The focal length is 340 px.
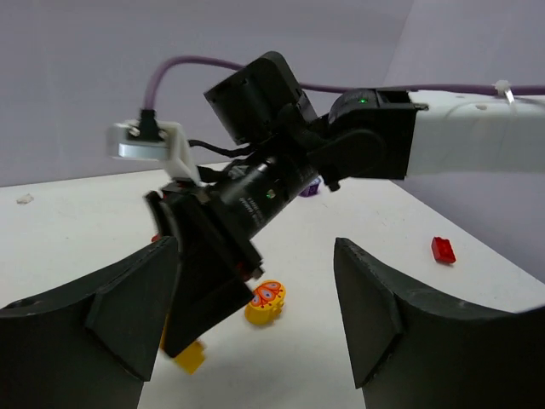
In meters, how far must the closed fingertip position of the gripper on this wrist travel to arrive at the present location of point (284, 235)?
0.487

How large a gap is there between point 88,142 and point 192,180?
0.475m

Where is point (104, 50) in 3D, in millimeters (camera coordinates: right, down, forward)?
(-274, -266, 560)

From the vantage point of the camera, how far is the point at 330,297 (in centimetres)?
52.6

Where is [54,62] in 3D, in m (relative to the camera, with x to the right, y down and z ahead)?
(-0.341, -0.234, 0.534)

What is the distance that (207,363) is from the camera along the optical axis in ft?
1.323

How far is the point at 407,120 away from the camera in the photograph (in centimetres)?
23.9

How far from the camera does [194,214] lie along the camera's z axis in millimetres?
234

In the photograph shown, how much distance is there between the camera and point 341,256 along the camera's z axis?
5.23 inches

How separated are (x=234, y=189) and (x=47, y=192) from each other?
508 mm

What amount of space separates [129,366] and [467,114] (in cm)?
25.6

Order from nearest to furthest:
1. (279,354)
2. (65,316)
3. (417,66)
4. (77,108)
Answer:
1. (65,316)
2. (279,354)
3. (77,108)
4. (417,66)

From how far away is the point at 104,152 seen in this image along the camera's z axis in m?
0.659

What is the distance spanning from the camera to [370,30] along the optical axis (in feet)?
2.715

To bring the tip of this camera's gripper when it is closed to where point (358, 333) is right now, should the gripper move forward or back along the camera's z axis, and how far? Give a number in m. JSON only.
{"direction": "back", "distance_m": 0.042}

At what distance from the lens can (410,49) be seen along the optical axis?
2.855ft

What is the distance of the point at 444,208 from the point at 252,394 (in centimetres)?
71.0

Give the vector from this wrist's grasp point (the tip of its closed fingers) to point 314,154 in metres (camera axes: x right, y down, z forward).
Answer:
(0.043, -0.058, 0.110)

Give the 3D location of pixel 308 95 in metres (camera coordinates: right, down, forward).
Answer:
(0.107, -0.284, 0.842)

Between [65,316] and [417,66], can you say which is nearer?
[65,316]

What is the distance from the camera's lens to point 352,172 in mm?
259

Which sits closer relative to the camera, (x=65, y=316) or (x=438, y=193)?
(x=65, y=316)

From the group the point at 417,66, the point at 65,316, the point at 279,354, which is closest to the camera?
the point at 65,316

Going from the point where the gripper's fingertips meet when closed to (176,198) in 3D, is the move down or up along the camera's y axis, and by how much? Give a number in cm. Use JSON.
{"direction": "up", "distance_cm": 2.3}

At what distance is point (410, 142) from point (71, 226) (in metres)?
0.532

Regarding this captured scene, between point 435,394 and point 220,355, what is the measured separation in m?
0.391

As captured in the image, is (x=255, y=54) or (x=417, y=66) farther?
(x=417, y=66)
